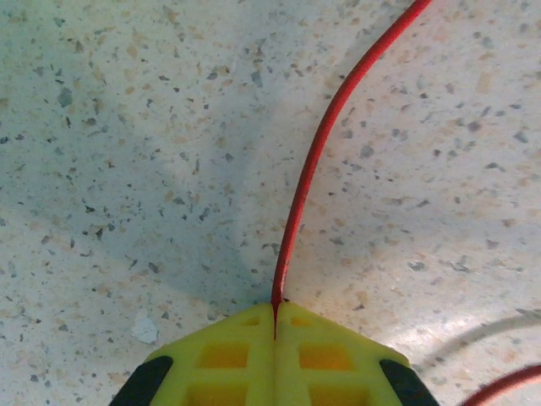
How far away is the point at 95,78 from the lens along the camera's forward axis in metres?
0.091

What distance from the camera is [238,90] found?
8.9 centimetres

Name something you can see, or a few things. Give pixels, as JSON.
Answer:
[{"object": "red cable", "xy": [305, 178]}]

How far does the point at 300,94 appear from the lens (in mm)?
88

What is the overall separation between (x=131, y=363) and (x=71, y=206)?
50 mm

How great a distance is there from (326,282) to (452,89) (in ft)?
0.204

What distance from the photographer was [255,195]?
9.2 centimetres

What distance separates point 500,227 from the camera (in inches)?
3.52

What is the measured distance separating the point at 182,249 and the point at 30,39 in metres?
0.072

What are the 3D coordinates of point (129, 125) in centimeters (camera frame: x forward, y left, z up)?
(9.2, 3.9, 2.2)

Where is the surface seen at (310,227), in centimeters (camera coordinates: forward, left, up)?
(9.2, -1.1, -0.7)

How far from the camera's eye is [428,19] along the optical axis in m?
0.085

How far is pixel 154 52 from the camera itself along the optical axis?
3.51 inches

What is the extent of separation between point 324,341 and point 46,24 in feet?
0.358

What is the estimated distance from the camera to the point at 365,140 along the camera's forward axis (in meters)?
0.089
